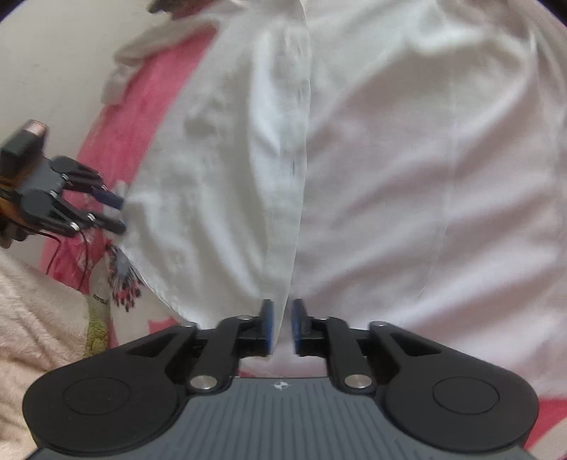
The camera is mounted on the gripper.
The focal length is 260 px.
**Question:** What's the depth of the shirt located at 408,177 in this frame, in cm?
**Answer:** 17.4 cm.

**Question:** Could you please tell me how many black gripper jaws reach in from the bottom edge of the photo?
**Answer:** Two black gripper jaws reach in from the bottom edge.

**Question:** what depth is the spot at 256,245 at
Report lengths in cm.
**Answer:** 21.2 cm.

**Question:** From this vantage point, how far off is the spot at 235,39, in cm?
**Answer:** 28.9 cm.

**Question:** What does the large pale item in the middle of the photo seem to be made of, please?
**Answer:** It seems to be made of soft, wrinkled fabric.

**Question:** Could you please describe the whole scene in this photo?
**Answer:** A large, pale, wrinkled piece of cloth that looks like a garment is spread over a red patterned surface. Black gripper parts reach in from the bottom edge, and another black mechanical device is at the left, near the edge of the cloth.

